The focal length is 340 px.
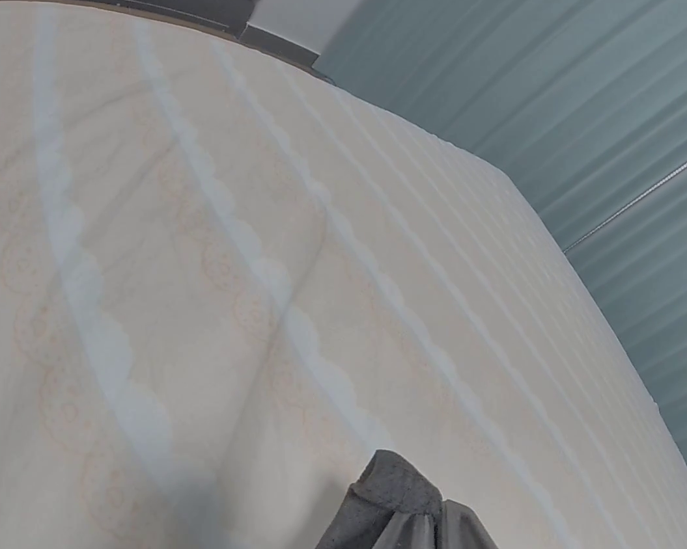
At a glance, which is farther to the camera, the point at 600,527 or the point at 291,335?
the point at 600,527

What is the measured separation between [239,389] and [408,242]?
0.193 m

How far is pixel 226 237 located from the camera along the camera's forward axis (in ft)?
0.553

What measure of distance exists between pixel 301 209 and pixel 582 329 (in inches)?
21.91

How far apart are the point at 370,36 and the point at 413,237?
6.305 ft

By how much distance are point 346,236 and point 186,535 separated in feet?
0.607

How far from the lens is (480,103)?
1.325 metres

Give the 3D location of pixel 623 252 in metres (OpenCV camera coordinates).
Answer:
(1.011, -0.127, 0.982)

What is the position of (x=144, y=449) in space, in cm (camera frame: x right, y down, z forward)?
(-6.4, 4.9, 9.2)

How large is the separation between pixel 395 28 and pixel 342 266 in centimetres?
191.5

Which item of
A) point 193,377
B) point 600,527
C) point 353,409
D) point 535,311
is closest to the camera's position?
point 193,377

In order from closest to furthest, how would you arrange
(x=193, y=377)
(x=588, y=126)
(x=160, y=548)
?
(x=160, y=548) → (x=193, y=377) → (x=588, y=126)

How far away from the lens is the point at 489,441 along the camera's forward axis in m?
0.178

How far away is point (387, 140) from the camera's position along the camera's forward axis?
421 millimetres

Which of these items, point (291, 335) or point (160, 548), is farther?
point (291, 335)

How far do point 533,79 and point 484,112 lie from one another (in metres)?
0.249

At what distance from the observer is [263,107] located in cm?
27.7

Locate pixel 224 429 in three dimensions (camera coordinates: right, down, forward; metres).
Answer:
(-0.043, 0.051, 0.110)

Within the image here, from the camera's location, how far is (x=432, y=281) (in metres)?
0.260

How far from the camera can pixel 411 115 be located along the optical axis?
5.130ft

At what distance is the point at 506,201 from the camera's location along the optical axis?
689mm

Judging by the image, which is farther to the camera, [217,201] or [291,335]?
[217,201]

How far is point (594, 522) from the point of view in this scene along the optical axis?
7.07 inches
